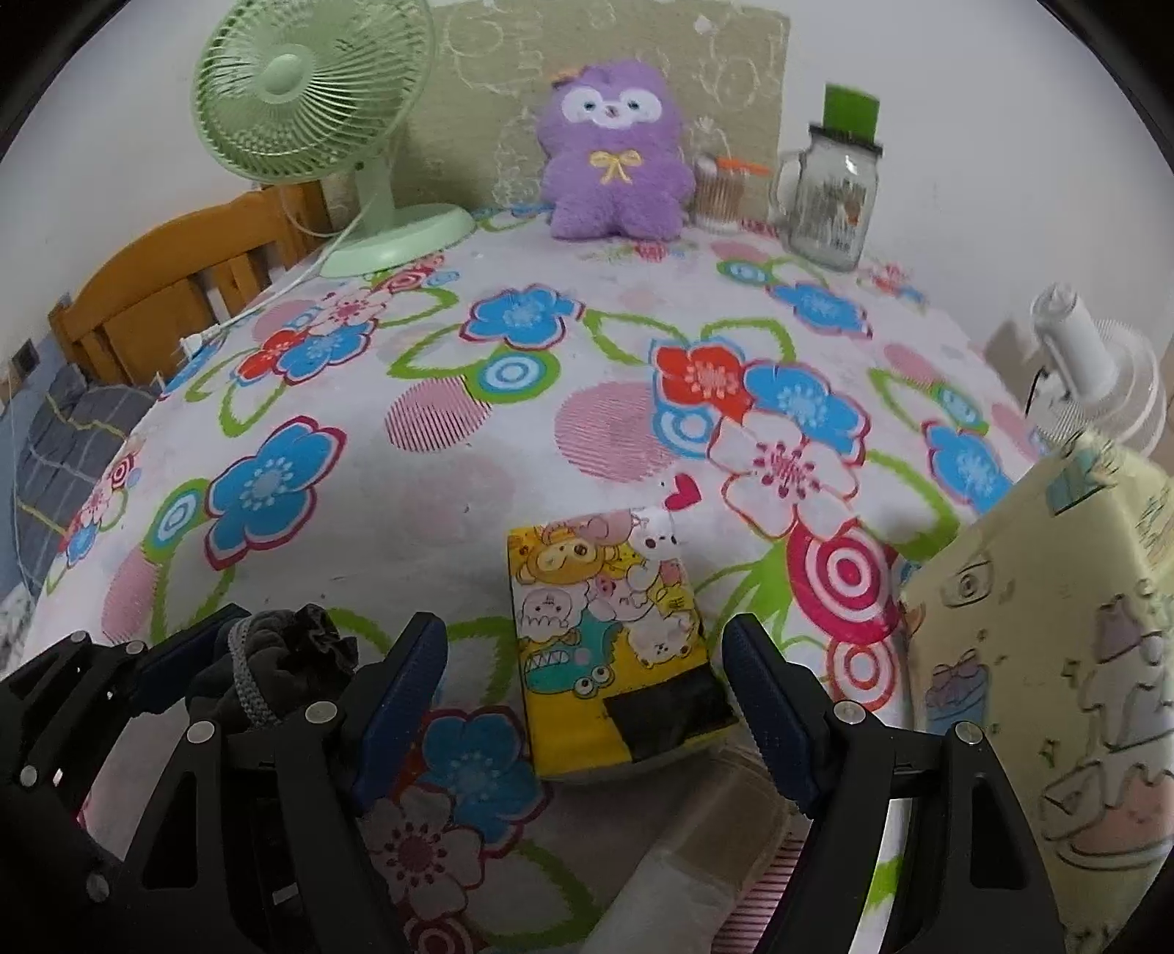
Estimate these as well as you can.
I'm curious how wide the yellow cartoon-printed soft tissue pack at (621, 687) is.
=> ~49mm
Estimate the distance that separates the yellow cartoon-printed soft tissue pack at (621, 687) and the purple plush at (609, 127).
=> ~424mm
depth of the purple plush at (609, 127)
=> ~298mm
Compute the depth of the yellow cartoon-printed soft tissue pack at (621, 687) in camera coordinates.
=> ~107mm
